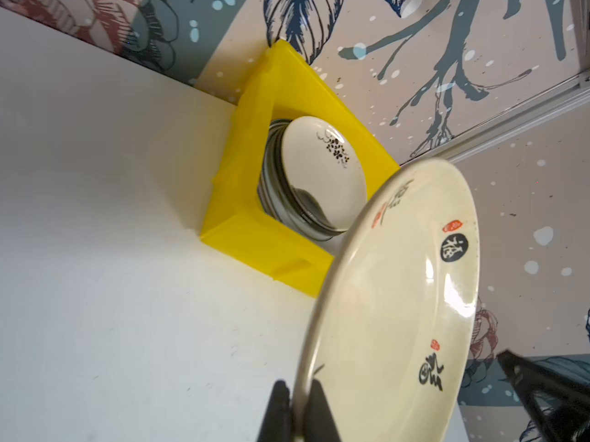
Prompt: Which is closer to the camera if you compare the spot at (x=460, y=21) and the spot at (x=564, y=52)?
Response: the spot at (x=460, y=21)

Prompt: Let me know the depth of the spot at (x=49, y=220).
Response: 23.1 centimetres

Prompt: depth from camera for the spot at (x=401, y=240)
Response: 14.9 centimetres

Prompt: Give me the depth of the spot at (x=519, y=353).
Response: 60.8 centimetres

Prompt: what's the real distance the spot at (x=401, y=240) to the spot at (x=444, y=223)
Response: 3.2 centimetres

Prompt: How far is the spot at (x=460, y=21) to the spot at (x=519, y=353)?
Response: 57.3 centimetres

